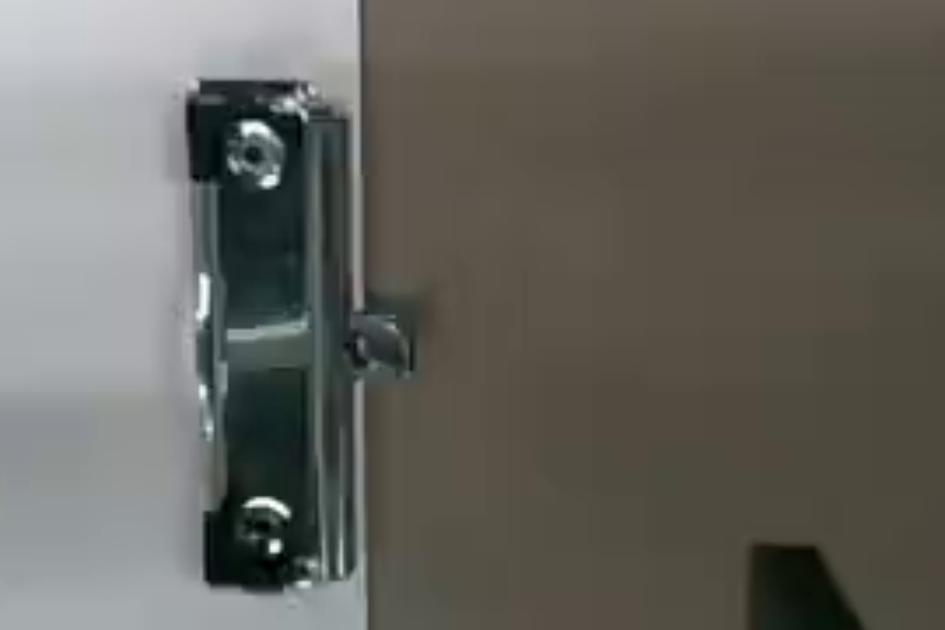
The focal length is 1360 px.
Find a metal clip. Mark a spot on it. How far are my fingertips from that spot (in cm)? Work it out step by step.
Where the fingertips would meet: pixel (357, 565), depth: about 15.6 cm
Metal clip: pixel (288, 334), depth: about 24.9 cm
Ahead = object depth - fingertip depth = 24.9 - 15.6 = 9.3 cm
Right of the fingertips: about -1.8 cm
Down from the fingertips: about -1.2 cm
Total distance = sqrt(ahead^2 + right^2 + down^2) = sqrt(9.3^2 + (-1.8)^2 + (-1.2)^2) = 9.5 cm
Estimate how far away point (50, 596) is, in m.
0.27
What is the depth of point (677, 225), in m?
0.25
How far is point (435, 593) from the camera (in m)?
0.27
